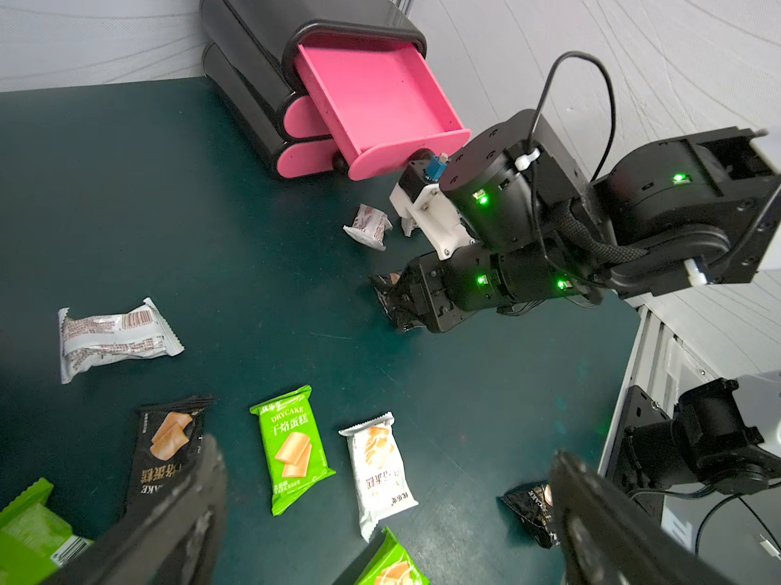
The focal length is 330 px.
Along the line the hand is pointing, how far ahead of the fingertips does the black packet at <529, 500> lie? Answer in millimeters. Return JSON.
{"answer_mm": 133}
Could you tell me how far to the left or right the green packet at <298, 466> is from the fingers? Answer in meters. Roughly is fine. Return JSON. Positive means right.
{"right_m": -0.07}
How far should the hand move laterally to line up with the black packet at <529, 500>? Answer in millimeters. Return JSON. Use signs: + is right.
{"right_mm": 136}
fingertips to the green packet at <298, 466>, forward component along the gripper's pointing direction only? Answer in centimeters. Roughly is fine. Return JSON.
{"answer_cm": 11}
